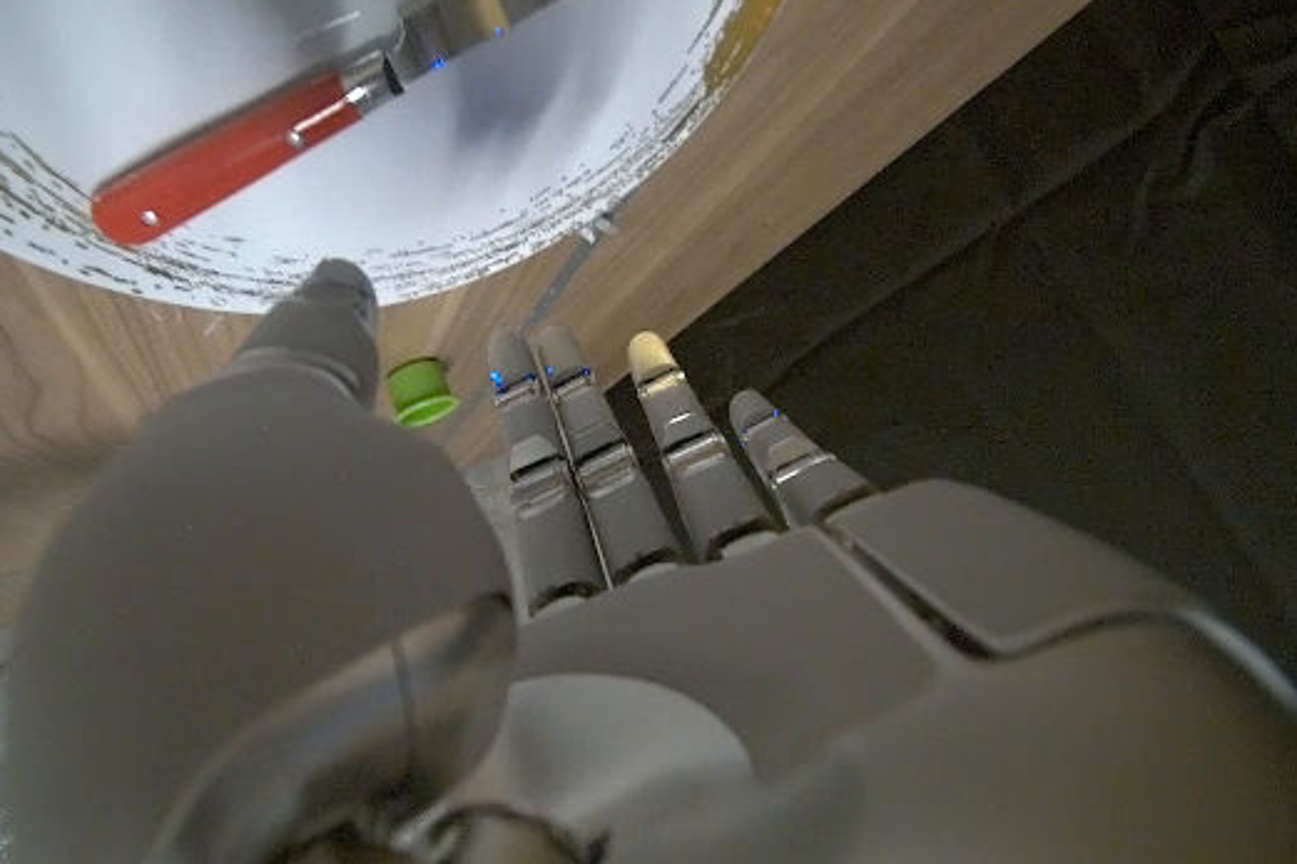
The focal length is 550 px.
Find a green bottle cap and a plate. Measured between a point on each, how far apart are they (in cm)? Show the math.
Green bottle cap: at (416, 394), depth ≈ 40.4 cm
Plate: at (538, 153), depth ≈ 23.7 cm
Offset across the image ≈ 13.2 cm
Depth offset = 40.4 - 23.7 = 16.7 cm
Distance = √(offset across the image² + depth offset²) = √(13.2² + 16.7²) = 21.3 cm
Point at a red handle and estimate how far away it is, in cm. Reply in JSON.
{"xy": [240, 170], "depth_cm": 17.2}
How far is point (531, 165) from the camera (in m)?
0.243
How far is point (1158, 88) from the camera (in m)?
0.309
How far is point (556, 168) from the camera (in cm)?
25.0
